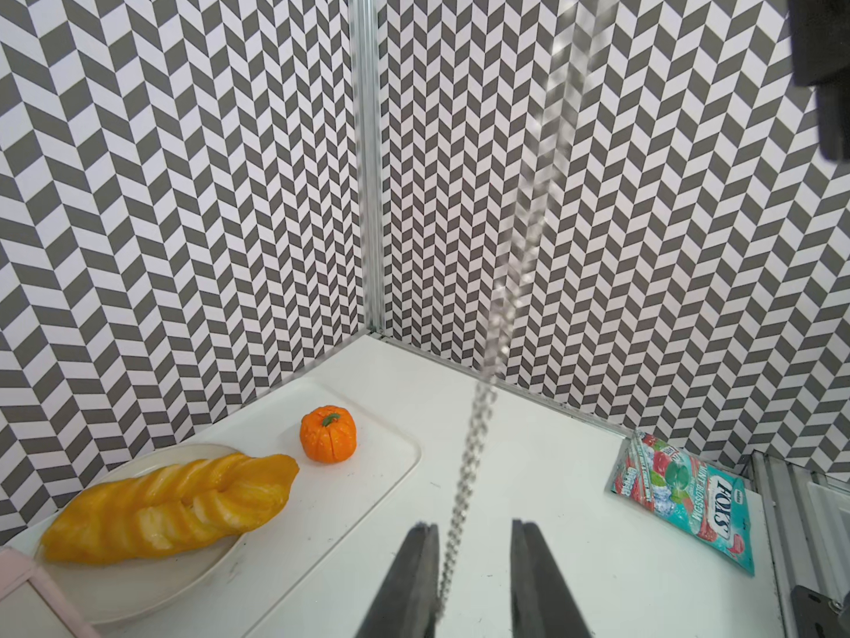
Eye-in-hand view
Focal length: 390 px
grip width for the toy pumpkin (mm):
72
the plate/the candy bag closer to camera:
plate
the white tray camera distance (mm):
499
